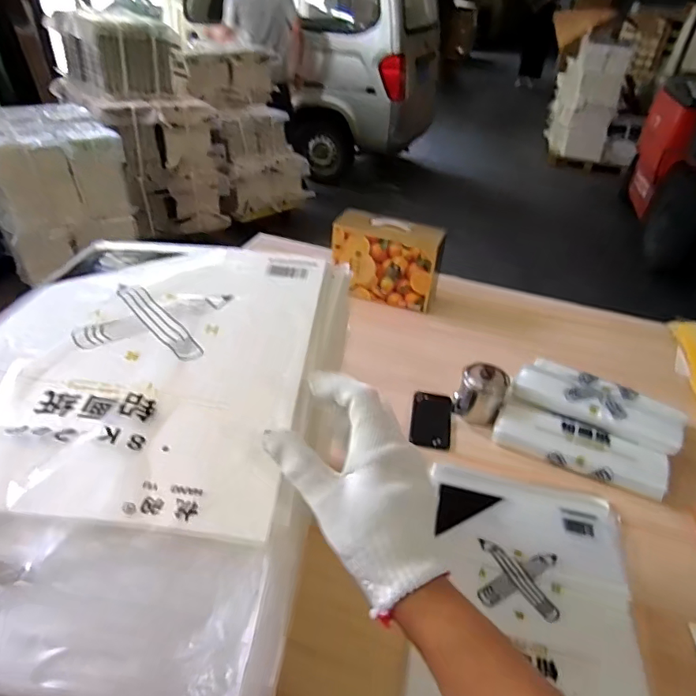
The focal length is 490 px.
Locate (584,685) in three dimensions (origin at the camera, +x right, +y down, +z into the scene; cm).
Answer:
(28.7, 41.0, 57.1)

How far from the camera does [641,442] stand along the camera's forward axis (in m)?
0.821

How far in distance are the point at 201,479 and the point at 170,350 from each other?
0.140m

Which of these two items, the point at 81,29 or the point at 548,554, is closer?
the point at 548,554

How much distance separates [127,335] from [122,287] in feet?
0.260

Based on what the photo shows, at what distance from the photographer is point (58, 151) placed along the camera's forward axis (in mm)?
1840

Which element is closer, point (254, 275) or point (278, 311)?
point (278, 311)

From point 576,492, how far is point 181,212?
7.917 feet

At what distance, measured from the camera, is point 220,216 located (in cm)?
278.8

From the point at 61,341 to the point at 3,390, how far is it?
0.064 metres

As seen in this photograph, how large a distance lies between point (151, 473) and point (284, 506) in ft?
0.293

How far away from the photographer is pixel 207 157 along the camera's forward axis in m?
2.602

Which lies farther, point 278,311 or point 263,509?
point 278,311

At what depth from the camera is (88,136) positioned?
6.377 ft

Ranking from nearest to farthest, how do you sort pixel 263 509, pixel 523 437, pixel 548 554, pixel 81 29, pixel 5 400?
pixel 263 509 → pixel 5 400 → pixel 548 554 → pixel 523 437 → pixel 81 29

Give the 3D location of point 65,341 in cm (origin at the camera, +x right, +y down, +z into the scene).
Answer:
(-23.3, -0.4, 41.4)

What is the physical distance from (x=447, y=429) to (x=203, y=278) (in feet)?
1.875

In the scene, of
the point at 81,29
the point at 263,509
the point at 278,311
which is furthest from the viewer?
the point at 81,29

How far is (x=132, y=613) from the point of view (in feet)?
0.832

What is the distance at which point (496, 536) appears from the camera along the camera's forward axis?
28.39 inches

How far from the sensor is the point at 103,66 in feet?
7.580

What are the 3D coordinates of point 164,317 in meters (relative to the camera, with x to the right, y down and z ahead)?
(-0.167, -0.026, 0.456)

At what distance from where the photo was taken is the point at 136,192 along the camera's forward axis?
2487mm
